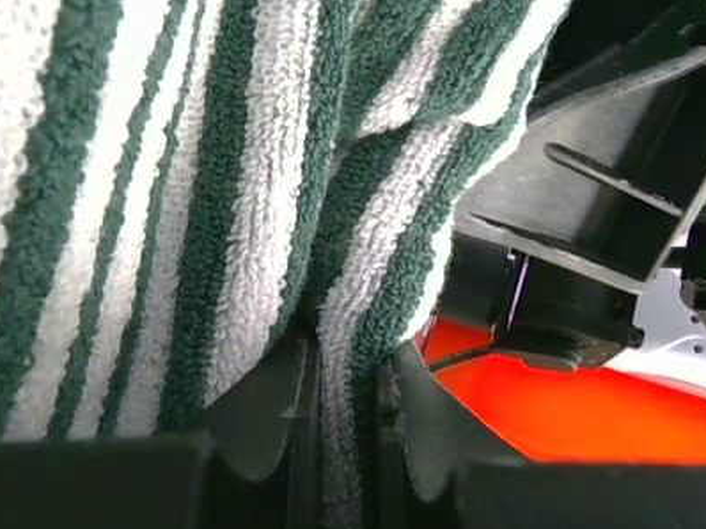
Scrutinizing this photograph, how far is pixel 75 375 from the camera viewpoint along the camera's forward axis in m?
0.101

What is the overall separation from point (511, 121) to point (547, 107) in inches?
1.34

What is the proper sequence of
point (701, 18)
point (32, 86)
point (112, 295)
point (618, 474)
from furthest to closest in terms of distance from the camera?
point (701, 18) → point (112, 295) → point (32, 86) → point (618, 474)

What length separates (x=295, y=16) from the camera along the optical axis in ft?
0.345

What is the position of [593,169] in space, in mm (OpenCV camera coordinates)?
(60, -24, 171)

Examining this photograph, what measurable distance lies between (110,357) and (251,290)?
24 mm

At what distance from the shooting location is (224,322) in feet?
0.376

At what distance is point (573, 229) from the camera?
179 mm

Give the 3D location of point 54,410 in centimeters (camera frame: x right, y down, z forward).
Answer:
(-4.3, 2.1, 10.0)

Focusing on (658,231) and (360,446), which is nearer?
(360,446)

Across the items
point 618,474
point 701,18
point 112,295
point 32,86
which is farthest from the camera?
point 701,18

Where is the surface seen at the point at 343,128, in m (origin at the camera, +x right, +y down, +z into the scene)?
(-0.002, -0.024, 0.121)

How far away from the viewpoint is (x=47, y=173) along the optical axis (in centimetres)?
8.4

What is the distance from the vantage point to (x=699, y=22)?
16.5cm

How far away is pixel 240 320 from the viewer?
0.115 meters

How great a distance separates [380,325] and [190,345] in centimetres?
3.3

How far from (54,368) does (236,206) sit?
36mm

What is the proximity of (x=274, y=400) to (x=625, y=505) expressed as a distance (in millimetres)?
65

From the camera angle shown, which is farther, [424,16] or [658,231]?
[658,231]

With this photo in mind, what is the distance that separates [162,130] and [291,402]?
0.043 m

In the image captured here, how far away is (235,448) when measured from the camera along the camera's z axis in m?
0.078

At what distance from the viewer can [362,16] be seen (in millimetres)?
112

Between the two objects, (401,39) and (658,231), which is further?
(658,231)
